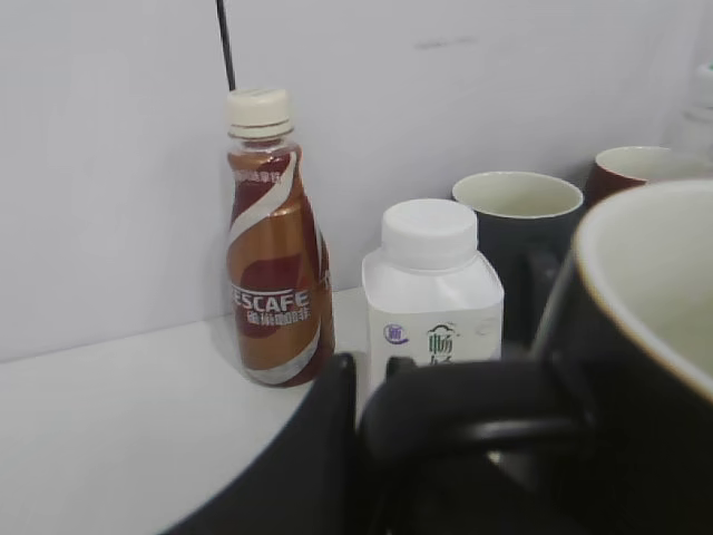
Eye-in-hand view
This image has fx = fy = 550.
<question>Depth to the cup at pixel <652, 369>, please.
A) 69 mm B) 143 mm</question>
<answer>A</answer>
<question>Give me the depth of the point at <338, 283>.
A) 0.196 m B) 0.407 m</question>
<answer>B</answer>
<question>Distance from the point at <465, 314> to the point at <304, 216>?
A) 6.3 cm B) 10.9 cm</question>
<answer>B</answer>
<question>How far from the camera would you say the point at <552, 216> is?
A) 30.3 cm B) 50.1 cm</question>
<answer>A</answer>
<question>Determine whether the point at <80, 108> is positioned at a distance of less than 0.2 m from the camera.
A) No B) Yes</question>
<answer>A</answer>
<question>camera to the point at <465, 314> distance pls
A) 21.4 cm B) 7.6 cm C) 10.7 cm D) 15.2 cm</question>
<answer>A</answer>
